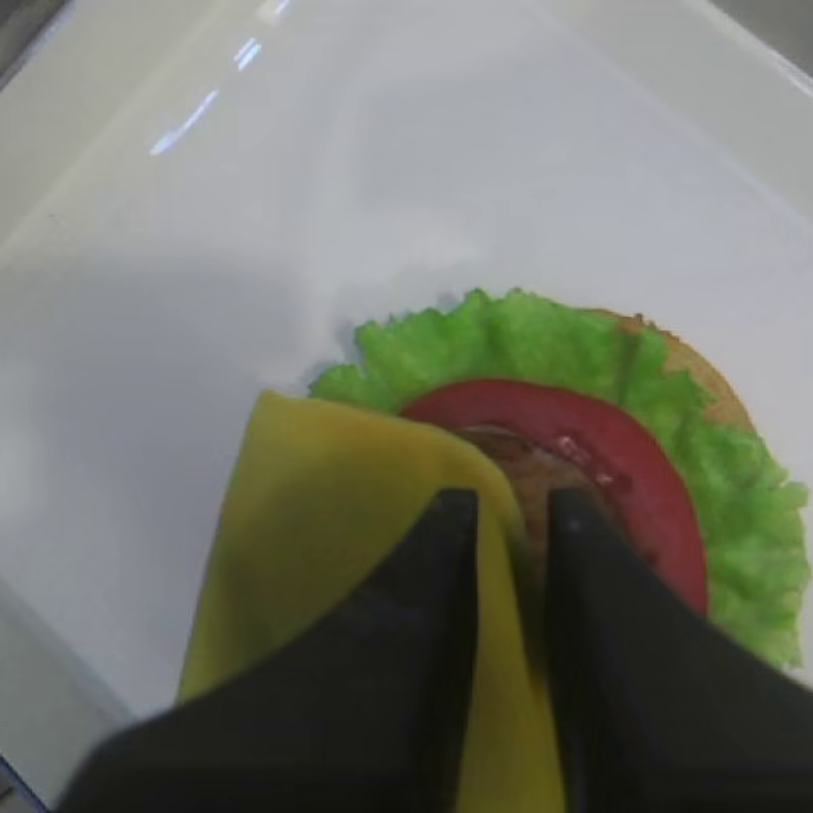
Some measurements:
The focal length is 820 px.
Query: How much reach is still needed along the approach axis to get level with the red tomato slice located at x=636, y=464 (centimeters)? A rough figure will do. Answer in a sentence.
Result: The approach depth from the fingertips to the red tomato slice located at x=636, y=464 is about 4 centimeters.
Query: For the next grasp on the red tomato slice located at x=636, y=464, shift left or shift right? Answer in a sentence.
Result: For alignment with the red tomato slice located at x=636, y=464, the direction of travel is right.
